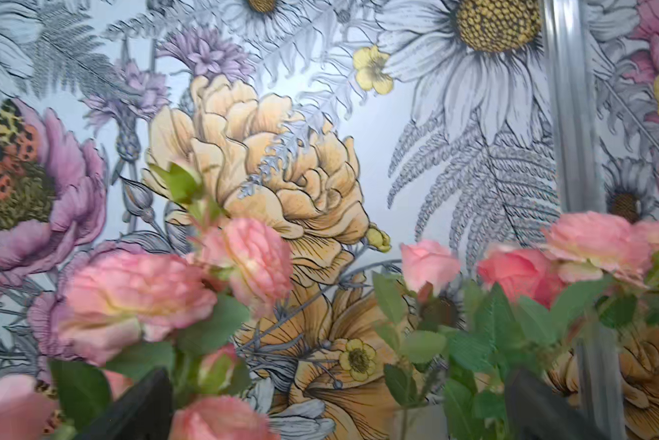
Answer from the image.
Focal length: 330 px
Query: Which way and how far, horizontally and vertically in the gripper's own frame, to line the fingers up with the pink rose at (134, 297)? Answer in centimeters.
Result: left 10.3, then down 3.4
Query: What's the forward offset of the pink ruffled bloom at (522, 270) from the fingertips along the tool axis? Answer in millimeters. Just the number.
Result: 167
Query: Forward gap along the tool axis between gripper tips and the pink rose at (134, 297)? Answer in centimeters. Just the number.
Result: 6.5
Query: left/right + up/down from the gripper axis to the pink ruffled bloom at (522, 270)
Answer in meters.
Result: right 0.159, then down 0.101
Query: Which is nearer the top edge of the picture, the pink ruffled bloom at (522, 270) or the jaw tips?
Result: the pink ruffled bloom at (522, 270)
